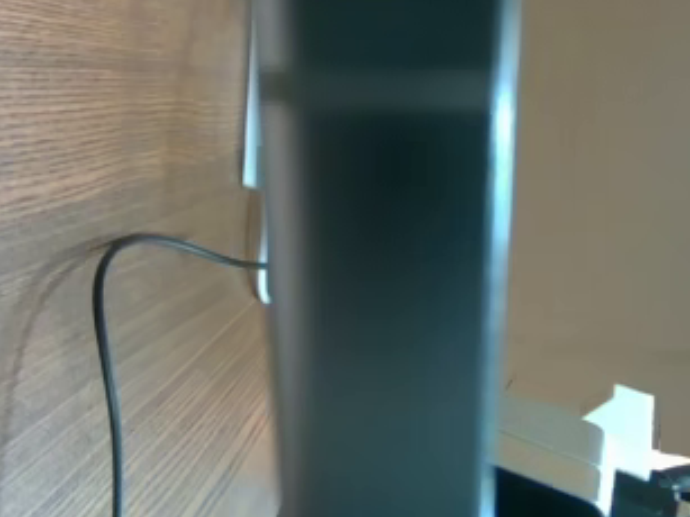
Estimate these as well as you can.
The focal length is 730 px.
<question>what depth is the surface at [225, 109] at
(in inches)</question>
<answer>17.5 inches</answer>
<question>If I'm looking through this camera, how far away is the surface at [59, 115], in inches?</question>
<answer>10.9 inches</answer>
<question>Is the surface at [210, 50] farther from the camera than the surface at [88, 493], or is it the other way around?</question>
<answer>the surface at [210, 50]</answer>
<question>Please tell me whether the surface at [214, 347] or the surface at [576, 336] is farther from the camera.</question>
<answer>the surface at [576, 336]</answer>
